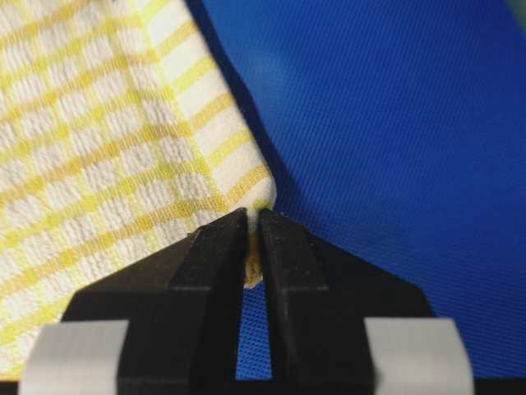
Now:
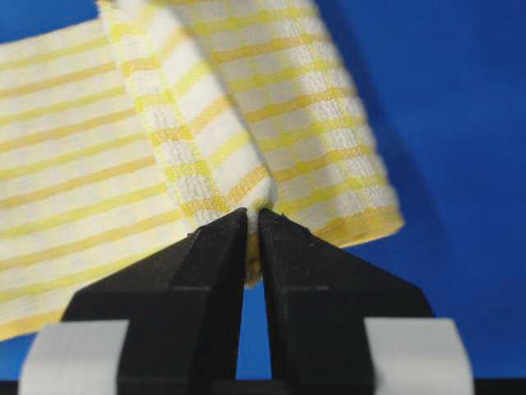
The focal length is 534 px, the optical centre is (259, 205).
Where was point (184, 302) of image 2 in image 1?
on the gripper
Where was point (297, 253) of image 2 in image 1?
on the gripper
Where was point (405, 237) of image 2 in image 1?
out of view
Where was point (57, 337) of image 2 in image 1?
on the gripper
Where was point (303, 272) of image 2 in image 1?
on the gripper
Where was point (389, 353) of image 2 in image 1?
on the gripper
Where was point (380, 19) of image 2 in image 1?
out of view
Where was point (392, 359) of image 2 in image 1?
on the gripper
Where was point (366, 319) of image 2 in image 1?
on the gripper
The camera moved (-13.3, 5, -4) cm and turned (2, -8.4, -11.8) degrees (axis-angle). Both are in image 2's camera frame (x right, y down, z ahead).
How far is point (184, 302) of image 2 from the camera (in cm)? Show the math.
Same point in image 1: it moves with the camera, so can't triangulate
Depth ≈ 8.0 cm
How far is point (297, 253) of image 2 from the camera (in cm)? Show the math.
Same point in image 1: it moves with the camera, so can't triangulate
Depth ≈ 10.8 cm
